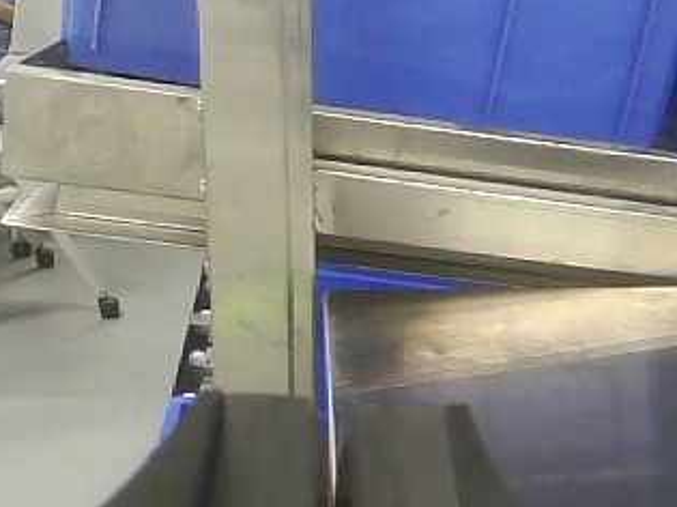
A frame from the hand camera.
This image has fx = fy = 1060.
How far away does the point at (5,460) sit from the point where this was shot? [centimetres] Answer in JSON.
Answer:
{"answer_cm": 201.5}
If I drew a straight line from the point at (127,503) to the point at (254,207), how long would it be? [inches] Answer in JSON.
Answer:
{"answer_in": 20.5}
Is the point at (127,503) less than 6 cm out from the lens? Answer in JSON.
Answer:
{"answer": false}
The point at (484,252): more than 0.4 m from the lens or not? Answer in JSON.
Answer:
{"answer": true}
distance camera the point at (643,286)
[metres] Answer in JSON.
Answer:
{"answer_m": 0.658}
